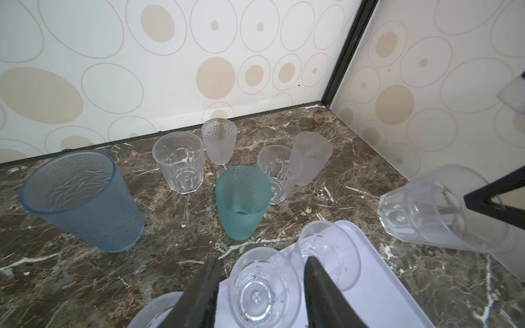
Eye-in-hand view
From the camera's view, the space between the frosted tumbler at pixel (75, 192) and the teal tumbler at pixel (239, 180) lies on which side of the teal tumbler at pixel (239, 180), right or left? Left
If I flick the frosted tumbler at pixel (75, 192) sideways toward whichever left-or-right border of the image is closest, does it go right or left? Left
